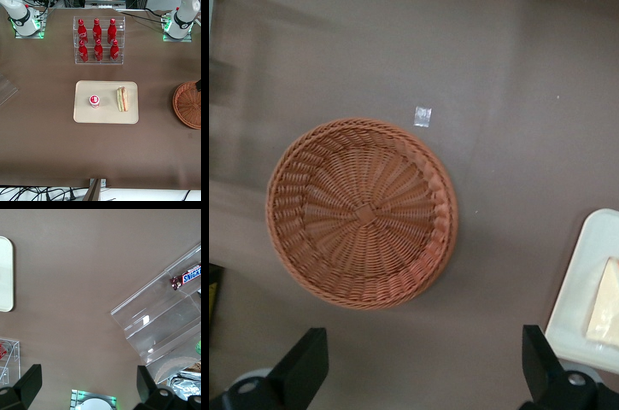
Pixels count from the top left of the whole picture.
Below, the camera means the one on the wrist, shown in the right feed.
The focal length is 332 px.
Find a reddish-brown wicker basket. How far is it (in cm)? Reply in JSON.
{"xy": [300, 171], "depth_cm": 51.8}
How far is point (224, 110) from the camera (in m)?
0.544
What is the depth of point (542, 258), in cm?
55.7
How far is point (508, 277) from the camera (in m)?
0.563
